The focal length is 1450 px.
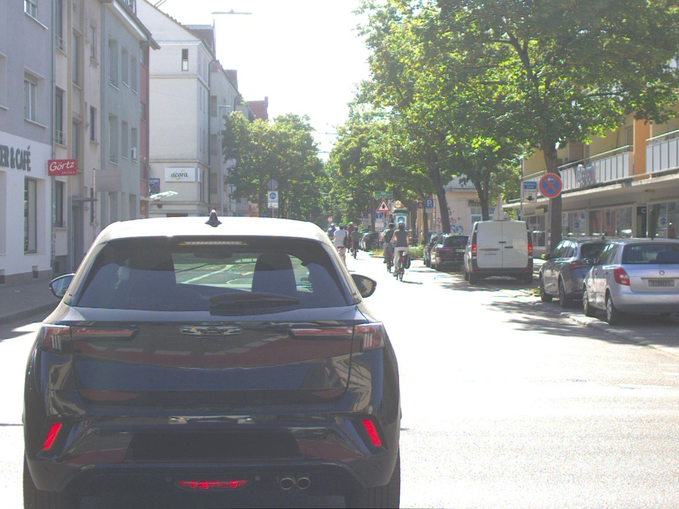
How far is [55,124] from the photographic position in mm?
41085

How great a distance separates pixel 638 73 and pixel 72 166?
1680cm

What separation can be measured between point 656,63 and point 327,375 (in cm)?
2835

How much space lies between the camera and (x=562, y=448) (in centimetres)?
974

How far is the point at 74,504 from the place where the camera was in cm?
650

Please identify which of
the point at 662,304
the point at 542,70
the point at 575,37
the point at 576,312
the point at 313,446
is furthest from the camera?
the point at 542,70

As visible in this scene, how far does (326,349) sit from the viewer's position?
255 inches

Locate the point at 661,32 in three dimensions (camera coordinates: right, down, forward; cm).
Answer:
(777, -534, 3520)

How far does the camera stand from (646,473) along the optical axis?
8.97m

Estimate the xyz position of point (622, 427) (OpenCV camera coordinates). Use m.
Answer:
(2.13, 1.29, 10.97)

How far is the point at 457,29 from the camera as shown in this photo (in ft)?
112

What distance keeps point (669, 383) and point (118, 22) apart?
133 feet

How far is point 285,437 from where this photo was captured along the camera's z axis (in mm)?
6362

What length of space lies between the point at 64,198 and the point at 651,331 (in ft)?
74.7

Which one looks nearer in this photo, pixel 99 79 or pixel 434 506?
pixel 434 506

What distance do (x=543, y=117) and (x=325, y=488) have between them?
95.8 feet

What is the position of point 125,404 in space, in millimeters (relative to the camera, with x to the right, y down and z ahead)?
(-931, 648, 6333)

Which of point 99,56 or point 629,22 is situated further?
point 99,56

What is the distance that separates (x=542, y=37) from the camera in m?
32.0

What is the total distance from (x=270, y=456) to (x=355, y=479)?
15.4 inches

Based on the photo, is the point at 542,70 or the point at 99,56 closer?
the point at 542,70

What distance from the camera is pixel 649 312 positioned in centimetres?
2497

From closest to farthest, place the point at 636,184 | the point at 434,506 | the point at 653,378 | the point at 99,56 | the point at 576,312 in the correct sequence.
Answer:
the point at 434,506 → the point at 653,378 → the point at 576,312 → the point at 636,184 → the point at 99,56
